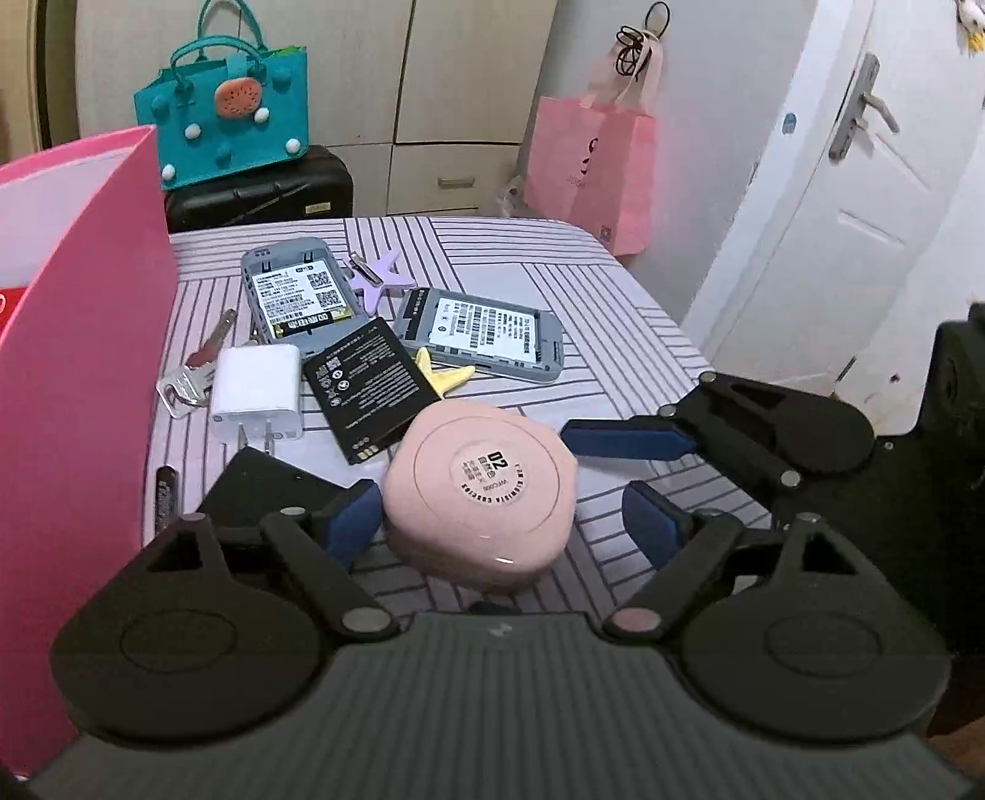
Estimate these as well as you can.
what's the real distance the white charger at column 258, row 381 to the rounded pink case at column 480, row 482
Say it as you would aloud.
eleven centimetres
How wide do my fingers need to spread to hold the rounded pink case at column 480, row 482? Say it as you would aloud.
six centimetres
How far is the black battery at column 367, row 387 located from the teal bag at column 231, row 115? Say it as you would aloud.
sixty-five centimetres
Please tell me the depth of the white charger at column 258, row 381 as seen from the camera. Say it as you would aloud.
eighteen centimetres
